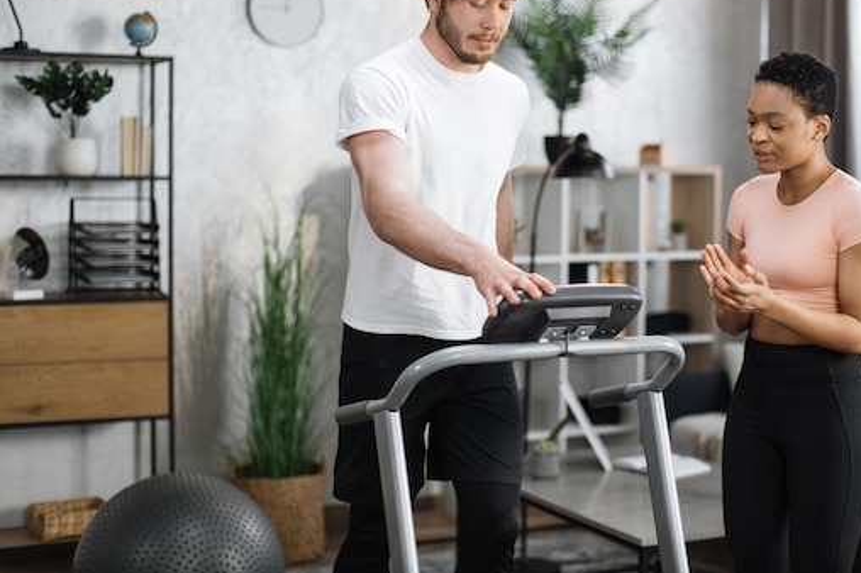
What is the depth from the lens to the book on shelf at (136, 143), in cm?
506.2
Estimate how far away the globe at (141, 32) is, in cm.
502.3
